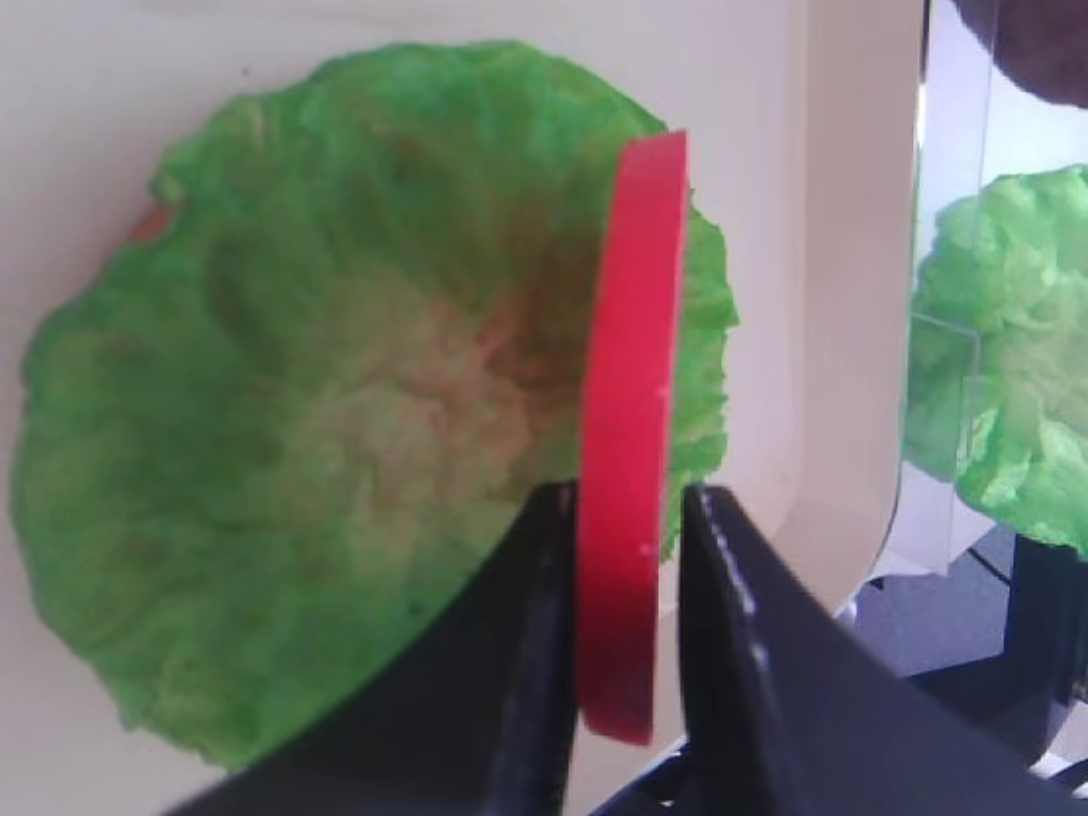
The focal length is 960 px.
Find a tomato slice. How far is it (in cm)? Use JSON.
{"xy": [632, 465], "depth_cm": 9.1}
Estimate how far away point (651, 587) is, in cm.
9.3
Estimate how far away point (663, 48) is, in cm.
19.1
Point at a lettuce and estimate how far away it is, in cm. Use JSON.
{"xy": [336, 444], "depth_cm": 14.2}
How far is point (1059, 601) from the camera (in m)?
0.435
